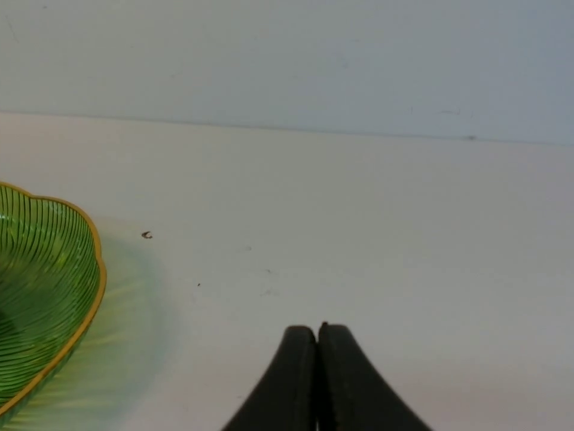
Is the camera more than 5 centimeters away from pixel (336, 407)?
yes
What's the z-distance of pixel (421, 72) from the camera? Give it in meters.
Roughly 0.506 meters.
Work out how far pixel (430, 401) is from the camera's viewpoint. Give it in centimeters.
Pixel (430, 401) sits about 28.3 centimeters away.
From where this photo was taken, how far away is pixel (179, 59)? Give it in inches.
20.7 inches, roughly.
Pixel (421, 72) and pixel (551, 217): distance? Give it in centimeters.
Approximately 17.7 centimeters.
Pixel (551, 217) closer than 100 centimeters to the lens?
yes
